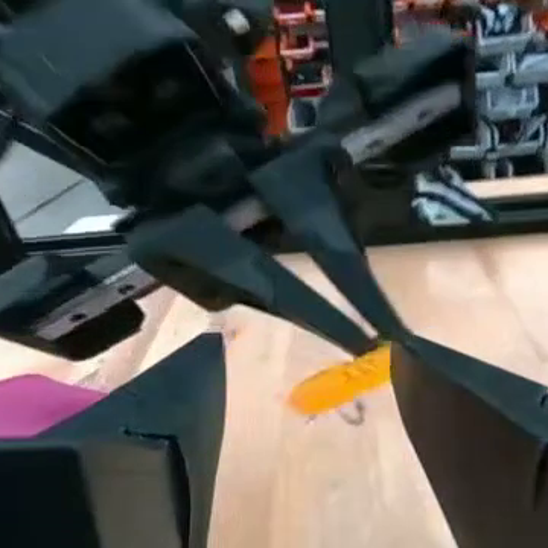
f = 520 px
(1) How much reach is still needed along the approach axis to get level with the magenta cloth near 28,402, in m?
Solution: 0.167 m
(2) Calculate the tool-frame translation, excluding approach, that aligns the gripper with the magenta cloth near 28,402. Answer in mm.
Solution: Left by 143 mm and down by 127 mm
